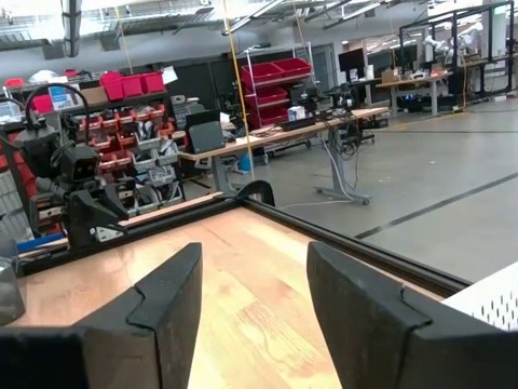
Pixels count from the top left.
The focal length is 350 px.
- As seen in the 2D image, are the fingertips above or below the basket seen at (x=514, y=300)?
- Above.
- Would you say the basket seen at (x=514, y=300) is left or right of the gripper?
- Right.
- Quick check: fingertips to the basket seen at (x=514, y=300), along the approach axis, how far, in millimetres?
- Approx. 124 millimetres.
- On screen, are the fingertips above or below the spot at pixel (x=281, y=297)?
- Above.
